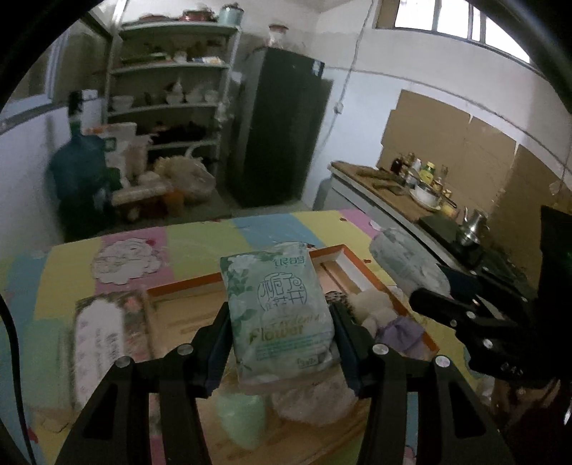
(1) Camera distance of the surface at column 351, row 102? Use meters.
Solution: 1.469
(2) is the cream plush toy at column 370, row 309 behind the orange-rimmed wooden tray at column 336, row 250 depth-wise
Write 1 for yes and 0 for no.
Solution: 0
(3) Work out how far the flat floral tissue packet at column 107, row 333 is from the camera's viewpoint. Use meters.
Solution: 0.130
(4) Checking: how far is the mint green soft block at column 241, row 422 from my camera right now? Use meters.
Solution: 0.127
